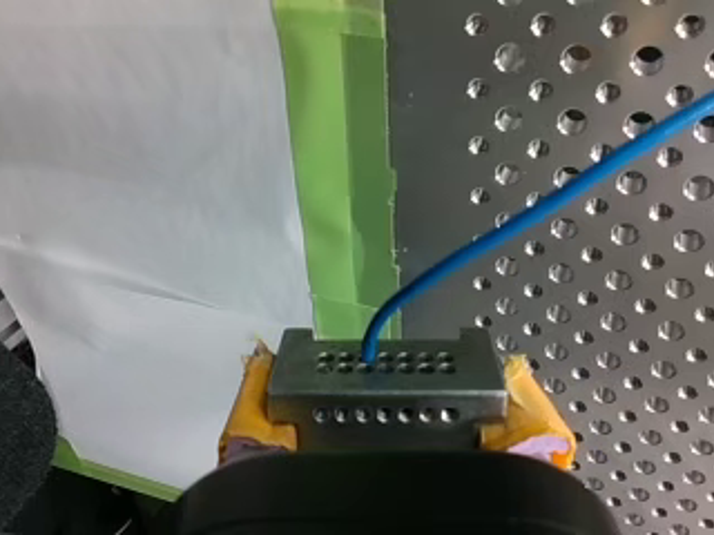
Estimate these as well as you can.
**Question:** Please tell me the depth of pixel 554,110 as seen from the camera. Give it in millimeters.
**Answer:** 216 mm from the camera.

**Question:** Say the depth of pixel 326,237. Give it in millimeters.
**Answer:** About 287 mm.

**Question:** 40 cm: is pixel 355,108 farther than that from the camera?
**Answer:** No

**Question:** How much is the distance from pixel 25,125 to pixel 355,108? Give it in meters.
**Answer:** It comes to 0.189 m.

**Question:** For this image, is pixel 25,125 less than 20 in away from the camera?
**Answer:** Yes

